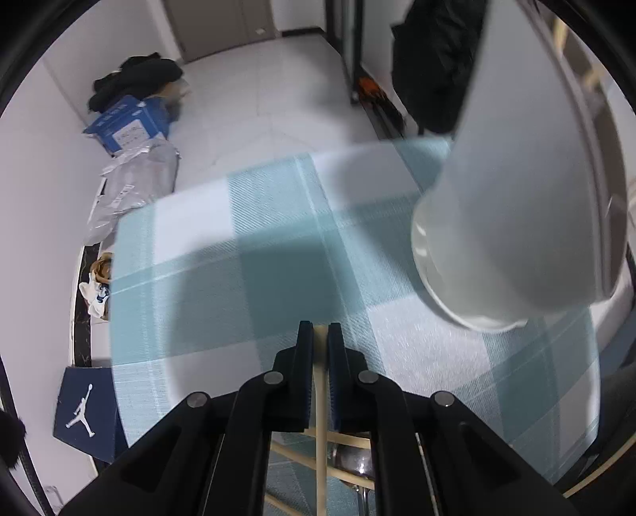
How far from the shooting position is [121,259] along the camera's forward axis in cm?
17.3

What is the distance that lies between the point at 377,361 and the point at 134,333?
7.20 inches

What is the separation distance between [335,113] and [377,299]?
96.0cm

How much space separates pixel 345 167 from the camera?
19.2cm

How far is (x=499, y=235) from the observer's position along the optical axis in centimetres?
7.1

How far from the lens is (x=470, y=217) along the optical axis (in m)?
0.08

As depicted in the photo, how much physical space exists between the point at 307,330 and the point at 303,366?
0.03m

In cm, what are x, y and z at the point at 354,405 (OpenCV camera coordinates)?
(1.2, 4.2, 6.8)

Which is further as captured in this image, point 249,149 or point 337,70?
point 337,70

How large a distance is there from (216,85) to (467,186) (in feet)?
5.24

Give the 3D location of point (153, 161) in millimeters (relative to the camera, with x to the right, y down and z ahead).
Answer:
(-581, -389, 663)

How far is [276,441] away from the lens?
0.407ft

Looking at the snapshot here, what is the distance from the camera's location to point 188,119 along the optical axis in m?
0.93

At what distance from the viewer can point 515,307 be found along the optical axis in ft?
0.30

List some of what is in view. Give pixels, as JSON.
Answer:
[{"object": "dark blue shoebox", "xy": [85, 405]}]

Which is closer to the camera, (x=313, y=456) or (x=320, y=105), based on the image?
(x=313, y=456)

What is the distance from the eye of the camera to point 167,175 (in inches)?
27.26

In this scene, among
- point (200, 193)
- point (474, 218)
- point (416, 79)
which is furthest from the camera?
point (416, 79)
